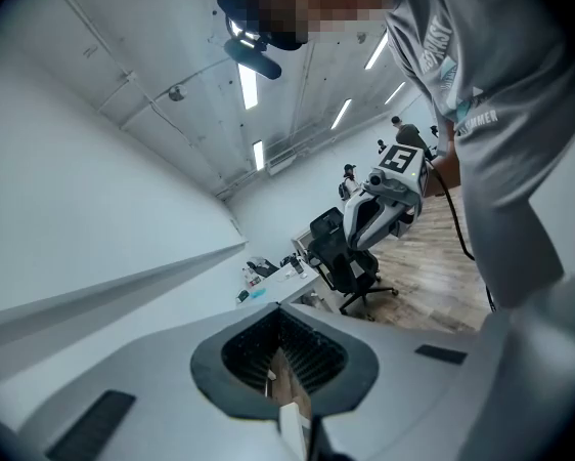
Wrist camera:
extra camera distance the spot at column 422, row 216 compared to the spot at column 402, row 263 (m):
0.45
